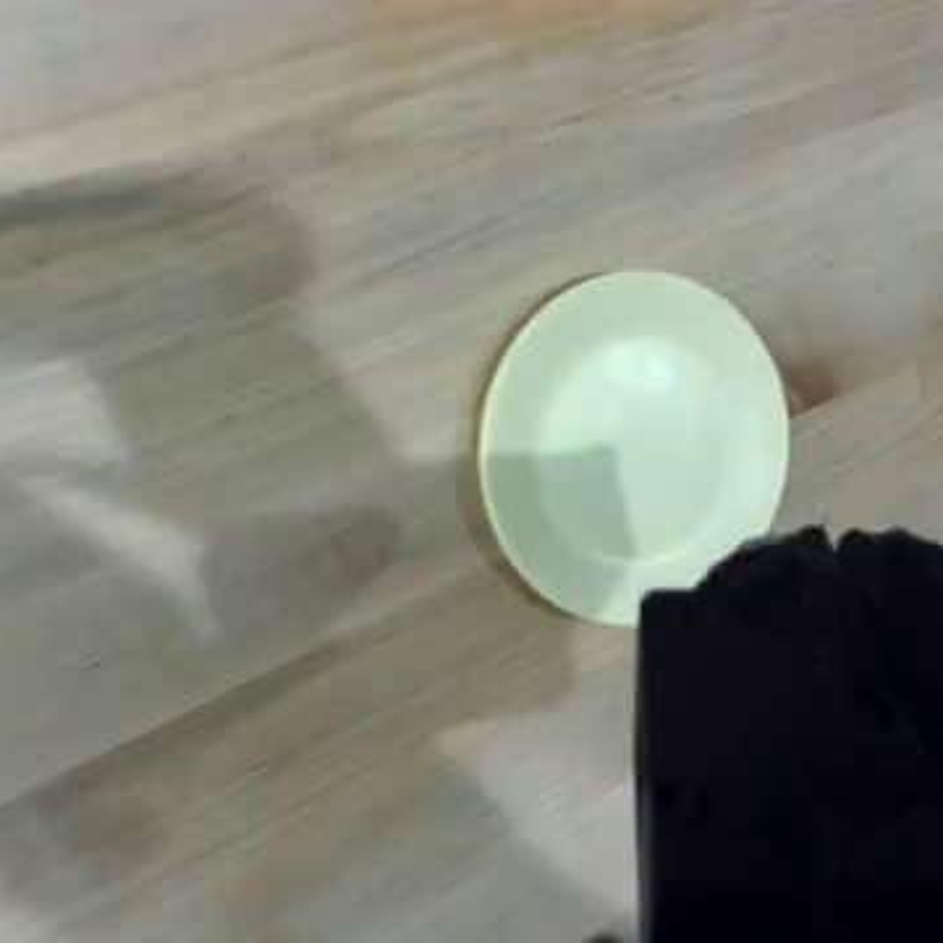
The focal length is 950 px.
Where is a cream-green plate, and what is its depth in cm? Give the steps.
Location: (632, 436)
Endpoints: (494, 528), (764, 347)
Size in the image = √((764 - 494)² + (528 - 347)²) = 325 px
Physical size ≈ 11.2 cm
Distance = focal length · physical size / size in the image = 950 · 11.2 / 325 = 32.7 cm
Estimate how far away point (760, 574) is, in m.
0.171
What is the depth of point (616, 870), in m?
0.330
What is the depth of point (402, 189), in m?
0.273
